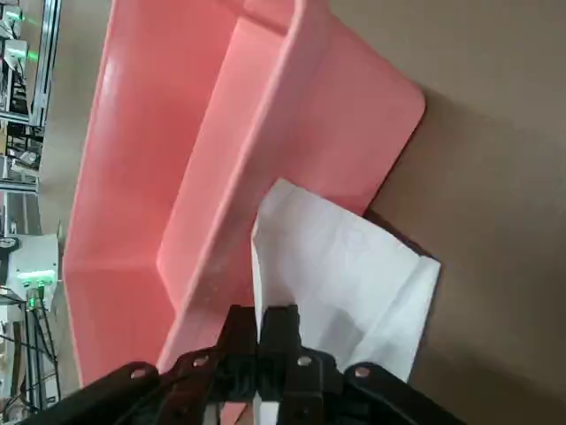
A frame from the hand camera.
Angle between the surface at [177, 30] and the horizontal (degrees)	88
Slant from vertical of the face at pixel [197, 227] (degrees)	90
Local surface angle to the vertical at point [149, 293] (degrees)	4
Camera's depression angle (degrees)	41
